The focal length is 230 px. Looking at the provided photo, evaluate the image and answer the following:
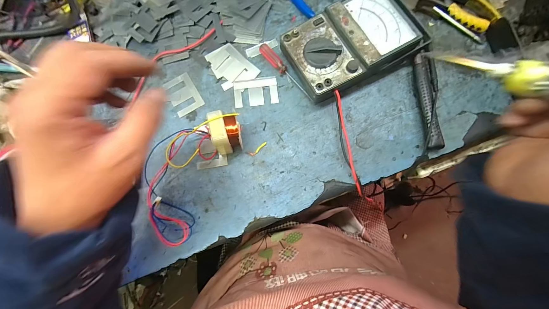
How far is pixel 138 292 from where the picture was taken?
0.935 m

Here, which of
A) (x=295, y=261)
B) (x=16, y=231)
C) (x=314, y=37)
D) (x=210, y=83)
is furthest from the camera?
(x=210, y=83)

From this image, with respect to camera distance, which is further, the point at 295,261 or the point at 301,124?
the point at 301,124

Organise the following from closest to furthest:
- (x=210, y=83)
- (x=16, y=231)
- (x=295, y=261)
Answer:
(x=16, y=231) < (x=295, y=261) < (x=210, y=83)

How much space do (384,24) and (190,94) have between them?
300 millimetres

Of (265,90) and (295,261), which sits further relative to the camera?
(265,90)

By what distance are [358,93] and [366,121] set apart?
0.152ft

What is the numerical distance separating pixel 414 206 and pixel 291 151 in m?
0.924

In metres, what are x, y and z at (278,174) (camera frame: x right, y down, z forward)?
(0.005, 0.029, 0.327)

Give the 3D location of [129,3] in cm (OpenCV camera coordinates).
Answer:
(-24.3, -25.3, 39.2)

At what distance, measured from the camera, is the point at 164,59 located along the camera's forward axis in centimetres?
38.2

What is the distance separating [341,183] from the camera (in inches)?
12.74

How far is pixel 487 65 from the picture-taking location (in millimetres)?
203

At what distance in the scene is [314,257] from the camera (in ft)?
0.996

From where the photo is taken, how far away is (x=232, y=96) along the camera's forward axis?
36.1 centimetres

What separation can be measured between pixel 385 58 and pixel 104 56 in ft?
1.042

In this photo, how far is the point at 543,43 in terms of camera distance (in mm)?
337

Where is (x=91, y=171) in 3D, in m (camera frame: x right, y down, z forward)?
(-0.120, 0.011, 0.154)

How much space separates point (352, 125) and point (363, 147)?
3.5 centimetres

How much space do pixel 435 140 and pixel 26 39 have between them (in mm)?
678

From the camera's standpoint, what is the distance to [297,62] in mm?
327

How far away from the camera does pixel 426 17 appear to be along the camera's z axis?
0.375 metres

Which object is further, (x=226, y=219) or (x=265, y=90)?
(x=265, y=90)
